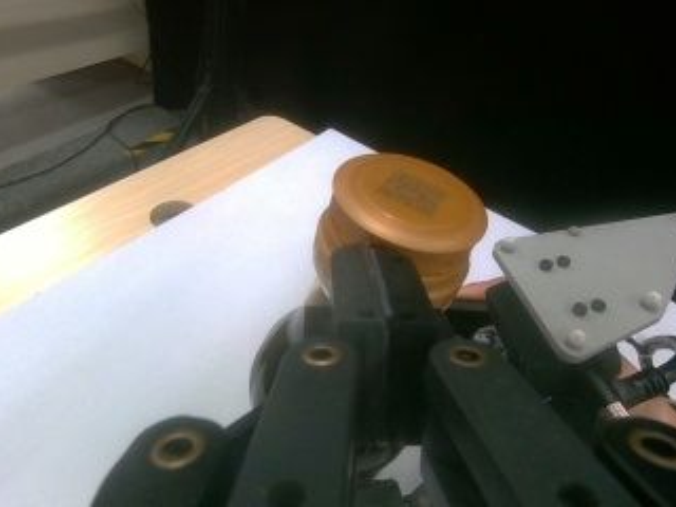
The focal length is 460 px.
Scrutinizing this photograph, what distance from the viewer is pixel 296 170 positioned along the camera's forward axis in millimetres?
530

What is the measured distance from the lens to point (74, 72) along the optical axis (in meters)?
1.857

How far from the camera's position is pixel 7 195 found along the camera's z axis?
131.1 centimetres

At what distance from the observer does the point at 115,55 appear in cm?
154.7

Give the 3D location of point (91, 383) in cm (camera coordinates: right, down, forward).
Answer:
(-16.6, 8.8, 30.3)

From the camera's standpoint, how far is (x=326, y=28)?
1.021 meters

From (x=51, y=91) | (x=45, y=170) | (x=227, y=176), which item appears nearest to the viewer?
(x=227, y=176)

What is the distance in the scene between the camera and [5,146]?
1.456 meters

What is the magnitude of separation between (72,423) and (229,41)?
1.133m

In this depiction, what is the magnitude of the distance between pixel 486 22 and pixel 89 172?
125.3 centimetres

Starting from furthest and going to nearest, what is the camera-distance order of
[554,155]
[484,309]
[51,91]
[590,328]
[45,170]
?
1. [51,91]
2. [45,170]
3. [554,155]
4. [484,309]
5. [590,328]

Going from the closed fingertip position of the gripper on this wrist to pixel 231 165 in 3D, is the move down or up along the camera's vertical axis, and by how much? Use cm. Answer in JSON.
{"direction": "up", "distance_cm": 11.2}

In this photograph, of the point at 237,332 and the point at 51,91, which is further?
the point at 51,91

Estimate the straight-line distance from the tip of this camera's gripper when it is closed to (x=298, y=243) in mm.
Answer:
331

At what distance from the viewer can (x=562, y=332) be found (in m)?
0.148

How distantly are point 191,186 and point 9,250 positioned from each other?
7.20 inches

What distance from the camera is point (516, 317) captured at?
0.193 metres

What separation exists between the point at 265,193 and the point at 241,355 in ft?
0.662

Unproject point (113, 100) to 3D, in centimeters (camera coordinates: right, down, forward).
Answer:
(-89.1, -60.7, 178.0)

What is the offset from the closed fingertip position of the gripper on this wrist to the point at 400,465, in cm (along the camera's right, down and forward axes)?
(3.5, 13.4, 19.1)

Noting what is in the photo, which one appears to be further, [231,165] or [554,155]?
[554,155]

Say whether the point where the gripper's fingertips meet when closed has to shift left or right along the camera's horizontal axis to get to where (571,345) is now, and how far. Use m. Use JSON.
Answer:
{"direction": "right", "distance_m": 0.067}

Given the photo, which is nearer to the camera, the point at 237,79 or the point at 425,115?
the point at 425,115

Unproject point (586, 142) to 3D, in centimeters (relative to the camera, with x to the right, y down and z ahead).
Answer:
(45.1, -20.2, 84.5)

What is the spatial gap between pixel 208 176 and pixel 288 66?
720mm

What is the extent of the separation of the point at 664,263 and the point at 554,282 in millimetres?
41

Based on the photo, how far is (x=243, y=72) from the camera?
1264 millimetres
